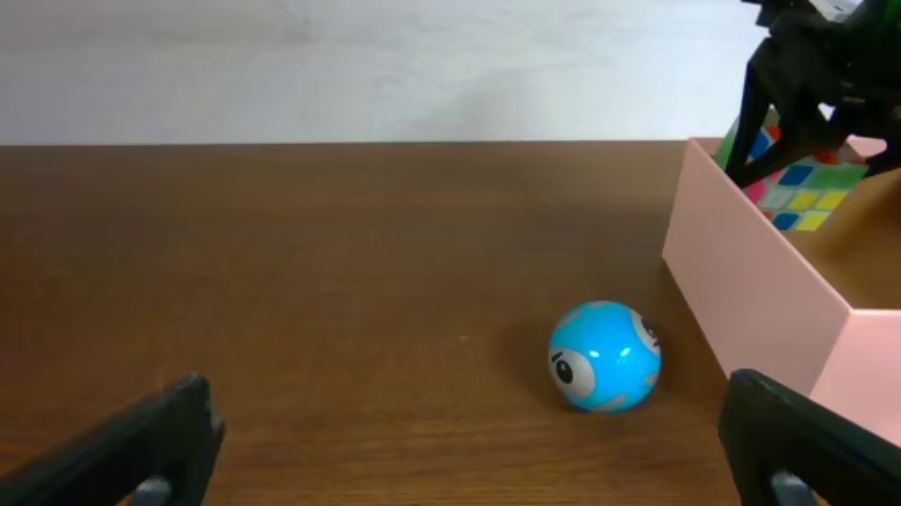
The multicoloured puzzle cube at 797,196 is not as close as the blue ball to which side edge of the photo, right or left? left
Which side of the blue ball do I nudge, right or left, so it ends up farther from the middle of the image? left
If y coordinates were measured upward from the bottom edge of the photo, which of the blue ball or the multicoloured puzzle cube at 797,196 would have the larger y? the multicoloured puzzle cube
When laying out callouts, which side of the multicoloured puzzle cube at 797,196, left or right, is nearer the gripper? left
